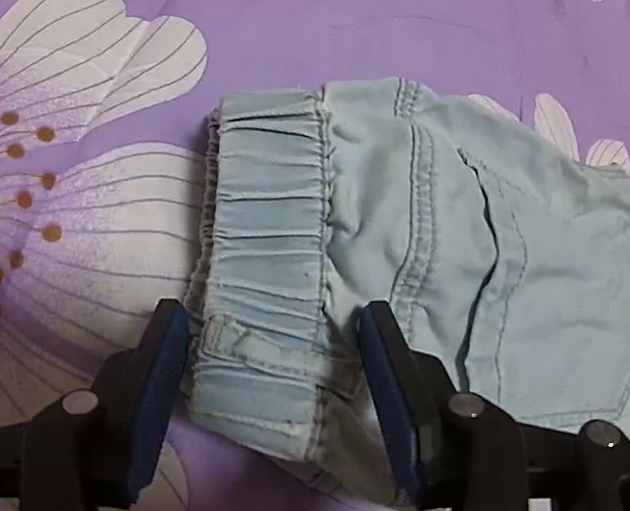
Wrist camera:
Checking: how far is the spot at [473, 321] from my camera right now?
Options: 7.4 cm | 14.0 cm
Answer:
14.0 cm
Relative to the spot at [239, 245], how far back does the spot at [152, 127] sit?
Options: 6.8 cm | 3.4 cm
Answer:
3.4 cm
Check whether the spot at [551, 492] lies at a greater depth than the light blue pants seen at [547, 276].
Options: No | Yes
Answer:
No
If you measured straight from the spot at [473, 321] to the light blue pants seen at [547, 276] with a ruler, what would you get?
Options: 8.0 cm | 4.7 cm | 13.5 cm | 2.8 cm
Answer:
4.7 cm
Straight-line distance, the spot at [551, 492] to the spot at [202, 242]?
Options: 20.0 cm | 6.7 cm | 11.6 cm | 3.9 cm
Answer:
11.6 cm
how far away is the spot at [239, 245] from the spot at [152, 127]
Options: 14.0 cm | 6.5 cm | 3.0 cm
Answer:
6.5 cm
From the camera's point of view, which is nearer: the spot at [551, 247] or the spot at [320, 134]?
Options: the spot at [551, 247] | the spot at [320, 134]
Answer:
the spot at [320, 134]
